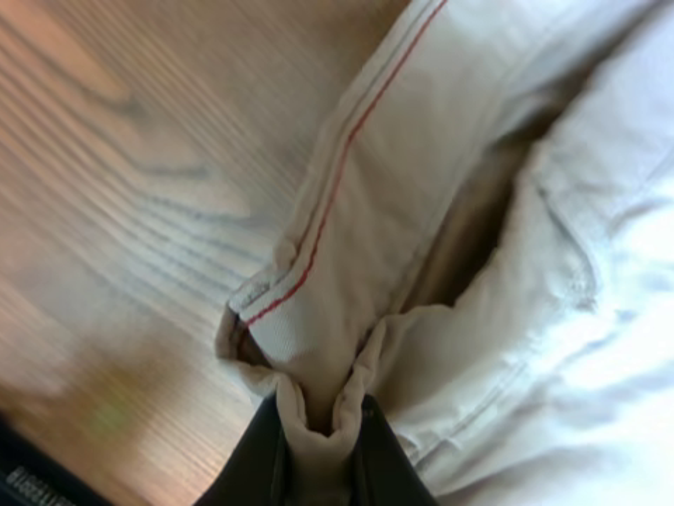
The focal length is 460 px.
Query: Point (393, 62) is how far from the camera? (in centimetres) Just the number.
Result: 15.0
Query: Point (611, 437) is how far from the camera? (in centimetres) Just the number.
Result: 19.3
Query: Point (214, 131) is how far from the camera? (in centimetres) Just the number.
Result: 18.2
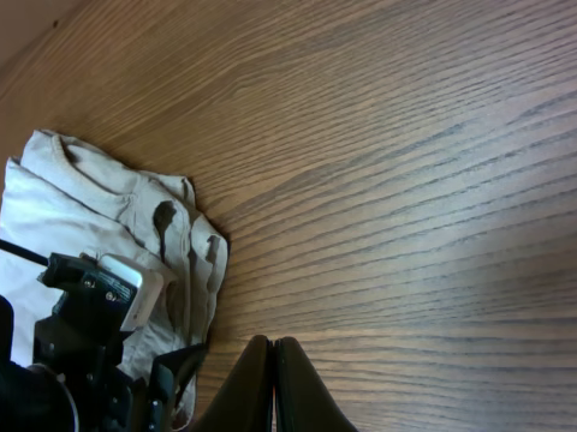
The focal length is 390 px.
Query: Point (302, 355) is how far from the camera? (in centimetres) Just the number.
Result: 8.0
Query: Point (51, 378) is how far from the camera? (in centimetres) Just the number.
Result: 22.5
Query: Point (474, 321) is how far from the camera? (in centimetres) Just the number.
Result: 24.6
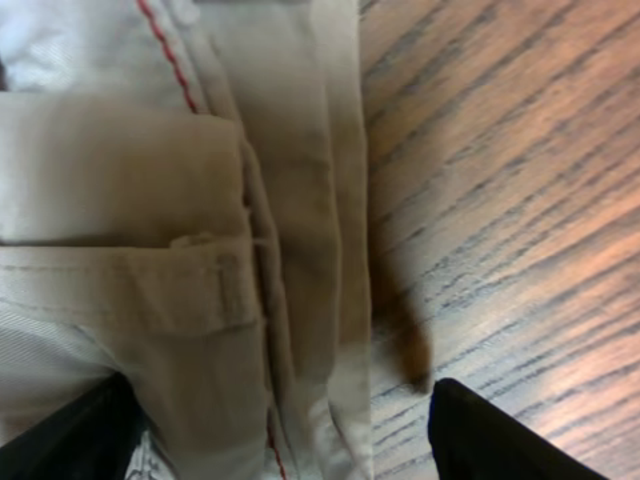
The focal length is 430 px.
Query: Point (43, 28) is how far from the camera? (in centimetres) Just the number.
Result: 6.6
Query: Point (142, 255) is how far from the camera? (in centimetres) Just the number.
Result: 7.0
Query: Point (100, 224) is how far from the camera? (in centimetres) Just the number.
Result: 7.0
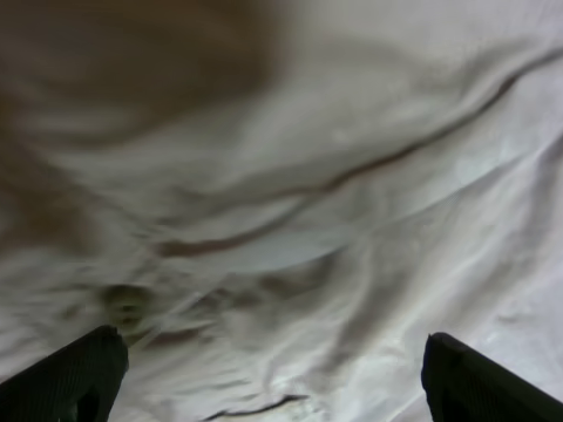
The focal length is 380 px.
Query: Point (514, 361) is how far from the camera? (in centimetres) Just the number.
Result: 20.2
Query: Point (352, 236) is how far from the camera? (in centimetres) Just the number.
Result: 13.1
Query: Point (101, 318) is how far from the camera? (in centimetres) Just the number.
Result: 13.1
